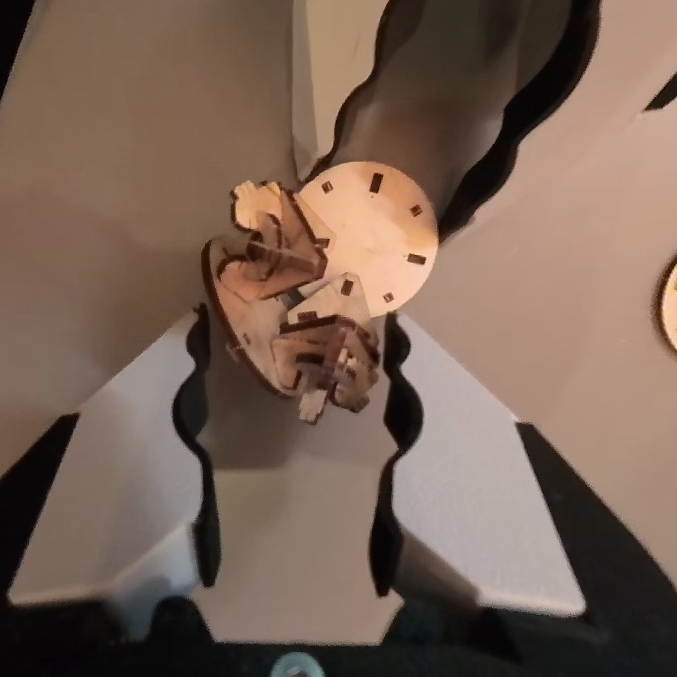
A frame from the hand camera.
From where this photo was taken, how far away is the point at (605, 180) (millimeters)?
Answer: 167 mm.
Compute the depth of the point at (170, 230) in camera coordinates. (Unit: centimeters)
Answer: 17.3 cm.
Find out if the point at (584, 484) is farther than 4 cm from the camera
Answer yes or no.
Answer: Yes.
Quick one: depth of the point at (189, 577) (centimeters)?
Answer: 6.9 cm.
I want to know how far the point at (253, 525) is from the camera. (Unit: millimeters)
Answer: 203 mm.
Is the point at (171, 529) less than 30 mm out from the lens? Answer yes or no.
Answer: No.
